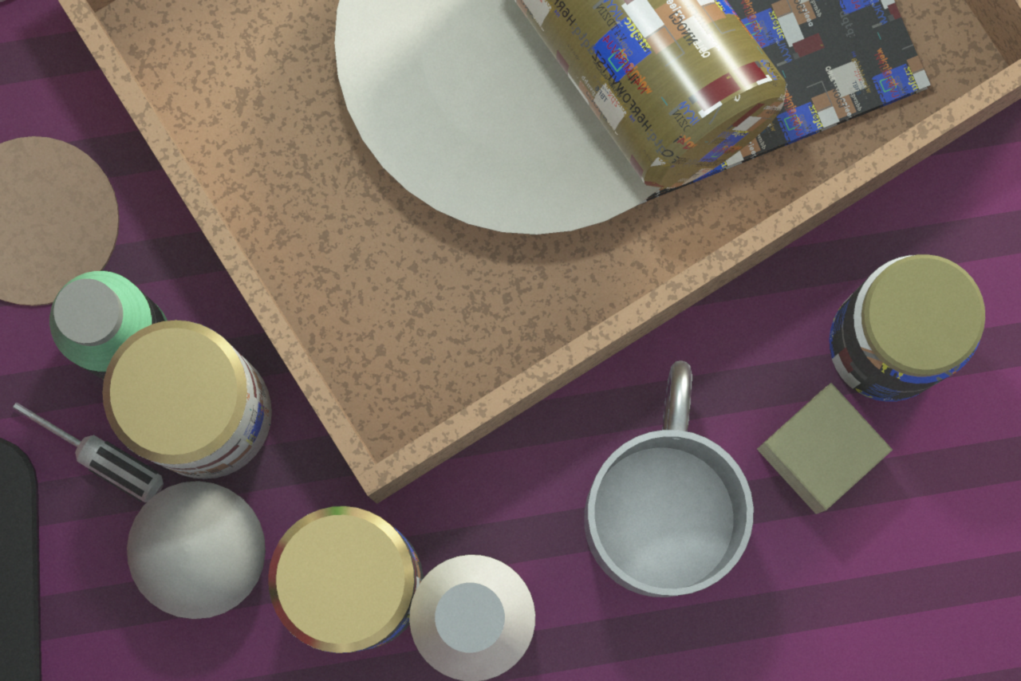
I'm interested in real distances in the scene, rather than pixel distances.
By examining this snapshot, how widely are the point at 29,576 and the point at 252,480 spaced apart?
0.119m

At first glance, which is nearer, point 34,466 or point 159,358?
point 159,358

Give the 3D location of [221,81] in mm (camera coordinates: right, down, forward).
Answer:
(-147, -132, 1288)

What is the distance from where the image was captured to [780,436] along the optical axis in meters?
1.225

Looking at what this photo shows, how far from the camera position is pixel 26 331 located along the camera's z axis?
4.190 feet

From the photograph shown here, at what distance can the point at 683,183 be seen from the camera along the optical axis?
4.038 feet

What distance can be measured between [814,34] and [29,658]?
0.501m

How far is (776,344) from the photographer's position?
1274mm

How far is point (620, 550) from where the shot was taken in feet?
4.131

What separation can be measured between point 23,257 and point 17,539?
0.142m

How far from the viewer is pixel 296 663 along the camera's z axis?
1258 millimetres

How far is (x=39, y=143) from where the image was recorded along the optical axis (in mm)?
1284

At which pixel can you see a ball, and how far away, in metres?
[195, 549], 1.198 metres

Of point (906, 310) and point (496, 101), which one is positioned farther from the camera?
point (496, 101)

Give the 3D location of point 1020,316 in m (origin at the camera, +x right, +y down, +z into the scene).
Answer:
(0.257, -0.012, 1.275)

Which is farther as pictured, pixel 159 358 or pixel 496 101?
pixel 496 101

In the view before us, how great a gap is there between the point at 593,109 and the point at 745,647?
27.8 cm

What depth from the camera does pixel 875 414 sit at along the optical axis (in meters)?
1.270

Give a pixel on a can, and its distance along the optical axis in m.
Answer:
[344, 580], 1.141 m
